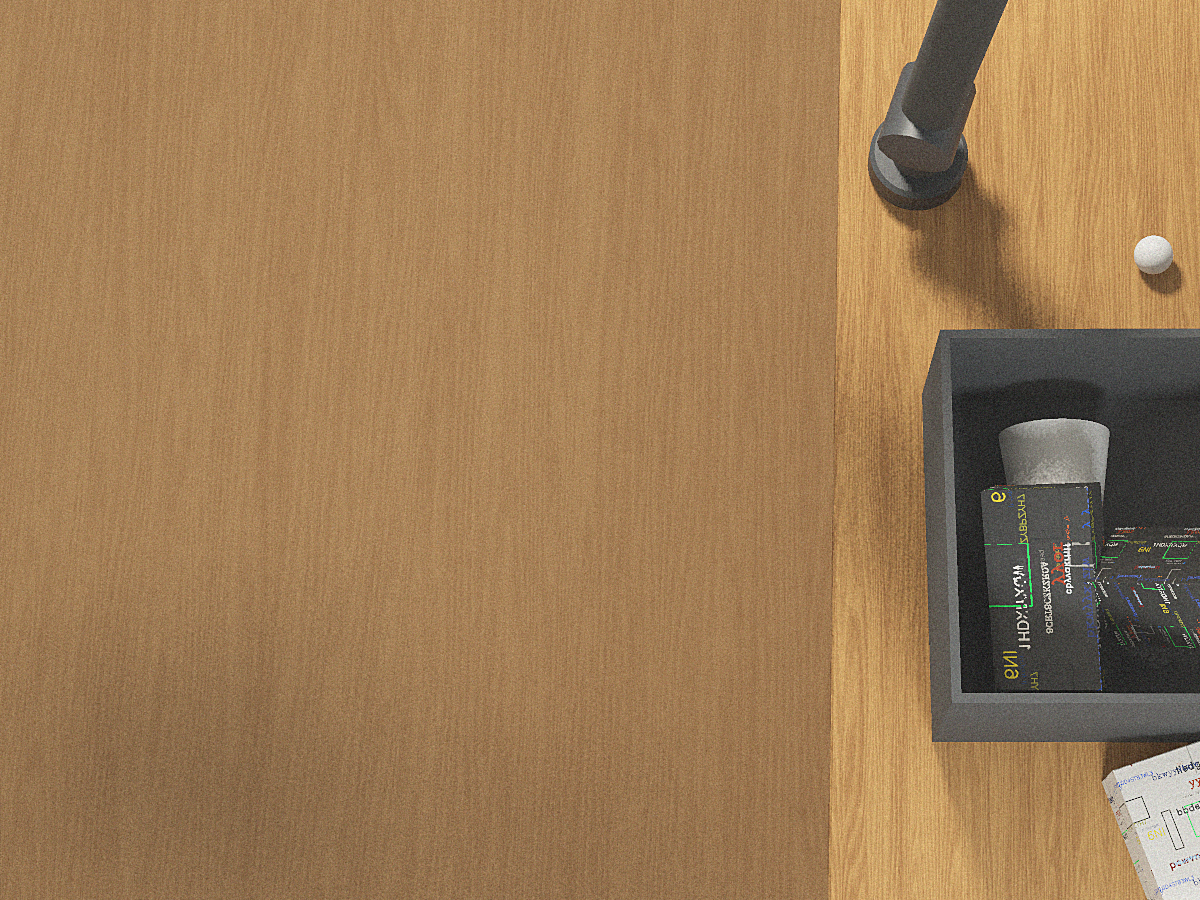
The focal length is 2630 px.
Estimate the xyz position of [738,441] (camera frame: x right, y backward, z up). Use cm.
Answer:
(16.3, -308.7, 1.0)

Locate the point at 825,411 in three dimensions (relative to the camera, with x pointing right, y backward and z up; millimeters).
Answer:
(265, -3094, 45)

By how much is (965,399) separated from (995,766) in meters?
0.313

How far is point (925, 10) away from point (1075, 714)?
677mm

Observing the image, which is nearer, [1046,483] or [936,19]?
[936,19]

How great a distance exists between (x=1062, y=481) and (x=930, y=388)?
133mm

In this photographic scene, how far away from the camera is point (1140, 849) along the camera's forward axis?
2085mm

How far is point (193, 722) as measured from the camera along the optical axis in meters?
3.014

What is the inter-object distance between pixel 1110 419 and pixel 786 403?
35.14 inches

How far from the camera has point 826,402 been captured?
3.097 m

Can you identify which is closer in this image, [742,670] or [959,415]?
[959,415]

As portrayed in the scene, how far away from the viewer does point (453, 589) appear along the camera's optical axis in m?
3.048

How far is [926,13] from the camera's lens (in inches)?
92.45

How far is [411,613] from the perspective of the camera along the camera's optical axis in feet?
9.979

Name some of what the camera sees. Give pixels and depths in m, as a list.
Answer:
- ball [1153, 254]: 2.243 m

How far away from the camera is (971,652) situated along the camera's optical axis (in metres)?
2.180

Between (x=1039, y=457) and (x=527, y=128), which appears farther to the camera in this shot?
(x=527, y=128)

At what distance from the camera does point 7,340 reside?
3152 millimetres
